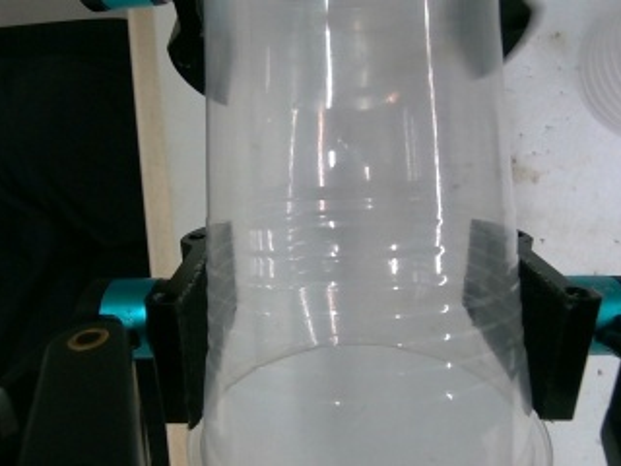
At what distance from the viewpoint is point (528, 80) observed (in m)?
0.220

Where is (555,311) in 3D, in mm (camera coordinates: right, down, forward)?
(40, 13, 69)

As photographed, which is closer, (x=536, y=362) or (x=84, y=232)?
(x=536, y=362)

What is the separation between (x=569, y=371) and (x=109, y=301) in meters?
0.078

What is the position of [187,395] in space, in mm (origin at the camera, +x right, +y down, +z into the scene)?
(-22, 28, 74)

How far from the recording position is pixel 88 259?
1.140 ft

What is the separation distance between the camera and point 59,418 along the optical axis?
48mm

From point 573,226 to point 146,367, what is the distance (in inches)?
8.44

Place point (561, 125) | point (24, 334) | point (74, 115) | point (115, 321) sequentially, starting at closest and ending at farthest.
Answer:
1. point (115, 321)
2. point (561, 125)
3. point (24, 334)
4. point (74, 115)

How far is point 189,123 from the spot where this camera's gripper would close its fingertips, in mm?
139

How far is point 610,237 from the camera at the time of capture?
0.212 meters

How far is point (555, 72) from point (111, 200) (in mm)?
324

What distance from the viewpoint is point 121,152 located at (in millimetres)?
346

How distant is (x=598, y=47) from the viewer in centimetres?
20.6

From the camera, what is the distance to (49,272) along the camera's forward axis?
0.329 metres

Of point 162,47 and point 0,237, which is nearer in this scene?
point 162,47

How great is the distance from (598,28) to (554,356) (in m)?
0.217

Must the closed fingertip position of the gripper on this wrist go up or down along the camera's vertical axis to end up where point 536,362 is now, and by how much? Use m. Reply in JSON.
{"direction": "down", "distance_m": 0.017}

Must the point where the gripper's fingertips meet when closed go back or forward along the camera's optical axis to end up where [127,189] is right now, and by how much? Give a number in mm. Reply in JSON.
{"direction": "forward", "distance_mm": 236}

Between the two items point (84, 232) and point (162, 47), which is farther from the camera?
point (84, 232)

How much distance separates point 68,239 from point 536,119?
34.3 centimetres

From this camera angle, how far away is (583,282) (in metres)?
0.072

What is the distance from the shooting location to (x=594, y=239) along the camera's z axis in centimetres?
21.1

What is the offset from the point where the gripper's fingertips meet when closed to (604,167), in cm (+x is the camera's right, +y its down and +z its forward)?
(14.2, -4.0, 10.3)

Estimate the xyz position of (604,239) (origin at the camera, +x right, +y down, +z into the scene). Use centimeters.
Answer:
(14.7, 0.3, 21.1)

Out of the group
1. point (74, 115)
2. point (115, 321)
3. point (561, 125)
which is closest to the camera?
point (115, 321)

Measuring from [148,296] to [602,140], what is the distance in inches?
9.35
